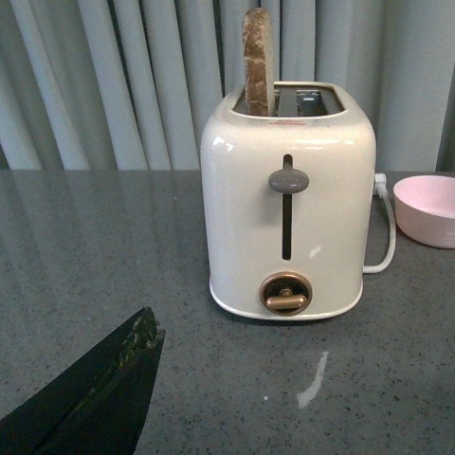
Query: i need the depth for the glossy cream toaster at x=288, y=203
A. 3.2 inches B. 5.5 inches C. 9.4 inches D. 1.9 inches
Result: C
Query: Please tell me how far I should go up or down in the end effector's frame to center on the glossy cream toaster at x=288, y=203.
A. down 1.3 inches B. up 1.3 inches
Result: A
